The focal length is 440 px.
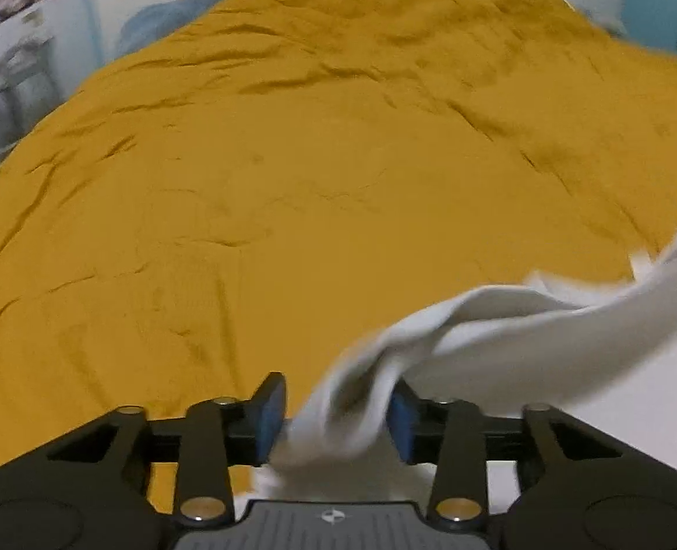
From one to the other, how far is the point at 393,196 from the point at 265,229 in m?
0.11

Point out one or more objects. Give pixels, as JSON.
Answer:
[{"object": "white cloth", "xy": [534, 333]}]

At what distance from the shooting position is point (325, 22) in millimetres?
976

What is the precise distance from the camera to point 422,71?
0.63 metres

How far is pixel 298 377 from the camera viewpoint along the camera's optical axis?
22.0 cm

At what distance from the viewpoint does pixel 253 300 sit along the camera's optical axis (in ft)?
0.89

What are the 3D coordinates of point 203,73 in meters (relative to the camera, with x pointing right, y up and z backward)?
(-0.285, 0.427, -0.817)

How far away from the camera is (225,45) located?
896 millimetres

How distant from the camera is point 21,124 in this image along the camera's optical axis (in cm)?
126.0

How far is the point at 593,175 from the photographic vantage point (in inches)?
13.08

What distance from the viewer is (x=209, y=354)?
0.783 feet

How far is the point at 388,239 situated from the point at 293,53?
752 mm

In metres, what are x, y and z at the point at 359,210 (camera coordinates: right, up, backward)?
(0.016, 0.050, -0.336)

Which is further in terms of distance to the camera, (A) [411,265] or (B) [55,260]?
(B) [55,260]

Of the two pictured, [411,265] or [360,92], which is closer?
[411,265]

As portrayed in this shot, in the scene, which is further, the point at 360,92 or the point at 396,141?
the point at 360,92

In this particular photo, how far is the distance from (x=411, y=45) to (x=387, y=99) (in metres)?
0.34

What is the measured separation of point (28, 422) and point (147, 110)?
2.133ft
